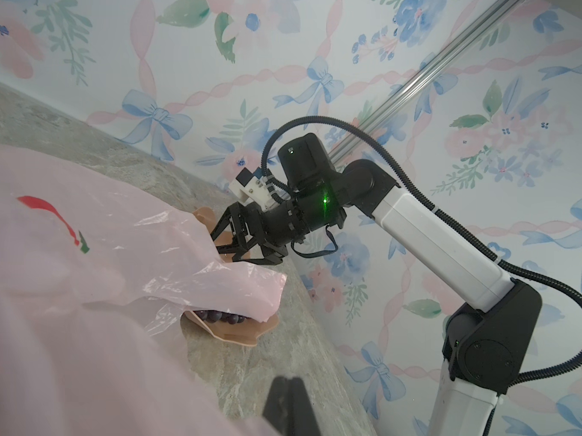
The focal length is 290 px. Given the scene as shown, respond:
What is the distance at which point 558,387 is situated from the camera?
57.9 cm

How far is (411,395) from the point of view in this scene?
2.335 ft

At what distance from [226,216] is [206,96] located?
325 millimetres

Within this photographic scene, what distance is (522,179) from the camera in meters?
0.69

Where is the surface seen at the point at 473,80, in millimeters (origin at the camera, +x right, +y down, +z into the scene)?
(511, -362, 810)

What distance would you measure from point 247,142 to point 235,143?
3.5 centimetres

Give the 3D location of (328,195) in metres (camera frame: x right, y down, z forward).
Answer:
(0.054, -0.030, 0.414)

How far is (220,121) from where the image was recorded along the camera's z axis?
2.251 ft

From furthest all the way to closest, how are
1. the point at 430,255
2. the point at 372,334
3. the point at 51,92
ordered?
the point at 372,334, the point at 51,92, the point at 430,255

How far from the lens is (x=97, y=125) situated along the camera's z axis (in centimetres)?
56.2

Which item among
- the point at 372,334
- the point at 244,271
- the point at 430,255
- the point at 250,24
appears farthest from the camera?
the point at 372,334

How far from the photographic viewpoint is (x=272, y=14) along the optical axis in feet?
1.86

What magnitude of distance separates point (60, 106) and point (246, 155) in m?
0.41

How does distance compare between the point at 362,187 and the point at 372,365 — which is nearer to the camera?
the point at 362,187

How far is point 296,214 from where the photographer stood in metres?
0.42

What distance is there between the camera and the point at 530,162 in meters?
0.69

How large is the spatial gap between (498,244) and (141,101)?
848 millimetres

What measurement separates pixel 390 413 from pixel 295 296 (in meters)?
0.37

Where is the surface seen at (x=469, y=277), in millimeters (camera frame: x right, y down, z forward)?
(228, 71, 362)

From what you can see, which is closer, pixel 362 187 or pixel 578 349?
pixel 362 187

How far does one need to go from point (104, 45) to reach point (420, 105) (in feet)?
2.64

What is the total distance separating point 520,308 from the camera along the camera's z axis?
334 mm

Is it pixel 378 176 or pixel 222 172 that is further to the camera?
pixel 222 172
